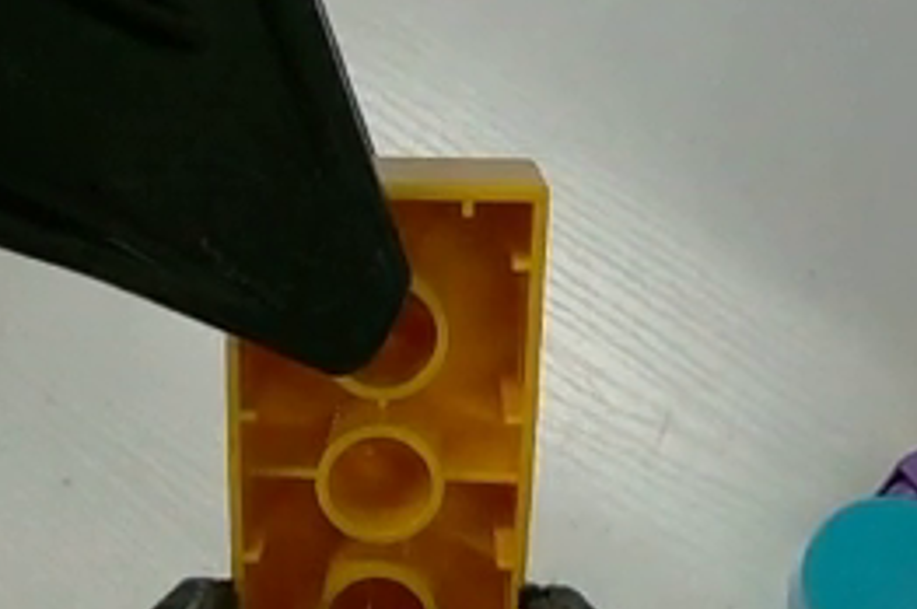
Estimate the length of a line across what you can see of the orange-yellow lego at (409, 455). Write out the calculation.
Real size ≈ 3.1 cm
Edge pixels: (232, 446), (529, 462)
Size in pixels = √((529 − 232)² + (462 − 446)²) = 297 px
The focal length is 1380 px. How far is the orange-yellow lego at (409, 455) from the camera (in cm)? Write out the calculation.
Distance from the camera = focal length × real size / size in pixels = 1380 × 3.1 / 297 = 14.4 cm
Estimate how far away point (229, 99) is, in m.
0.120
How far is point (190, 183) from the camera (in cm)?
12.3
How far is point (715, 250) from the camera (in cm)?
36.3
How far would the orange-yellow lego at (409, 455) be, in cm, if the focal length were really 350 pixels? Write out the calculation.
Distance from the camera = focal length × real size / size in pixels = 350 × 3.1 / 297 = 3.7 cm
